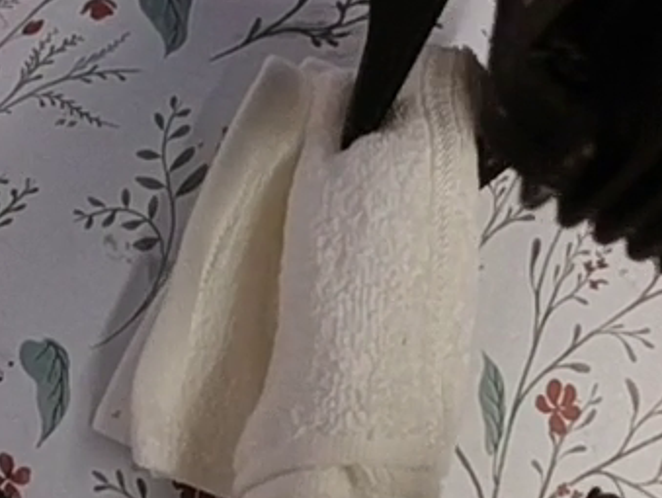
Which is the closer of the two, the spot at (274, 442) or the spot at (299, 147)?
The spot at (274, 442).

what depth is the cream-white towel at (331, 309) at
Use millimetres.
135 millimetres.

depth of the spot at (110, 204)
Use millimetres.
185 millimetres.

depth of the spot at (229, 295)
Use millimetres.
167 millimetres.

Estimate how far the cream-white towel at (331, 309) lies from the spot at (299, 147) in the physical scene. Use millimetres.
59 millimetres.

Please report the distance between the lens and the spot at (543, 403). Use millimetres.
185 millimetres.

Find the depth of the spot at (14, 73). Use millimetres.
196 millimetres.

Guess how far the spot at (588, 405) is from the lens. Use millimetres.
187 millimetres.

